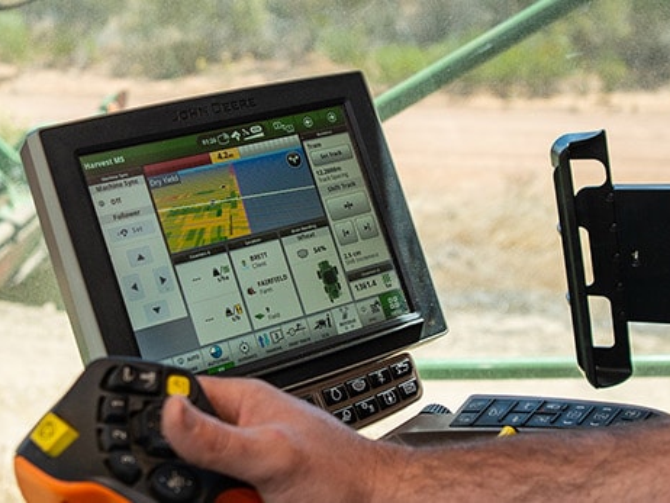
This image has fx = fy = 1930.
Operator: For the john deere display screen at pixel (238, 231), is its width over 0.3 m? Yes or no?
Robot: No.
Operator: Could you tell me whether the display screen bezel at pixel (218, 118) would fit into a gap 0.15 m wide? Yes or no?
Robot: No.
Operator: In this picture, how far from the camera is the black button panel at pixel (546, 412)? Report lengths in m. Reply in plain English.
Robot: Judging by eye, the black button panel at pixel (546, 412) is 1.4 m from the camera.
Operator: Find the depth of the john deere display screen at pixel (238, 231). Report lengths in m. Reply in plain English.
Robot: The distance between the lens and the john deere display screen at pixel (238, 231) is 1.3 m.
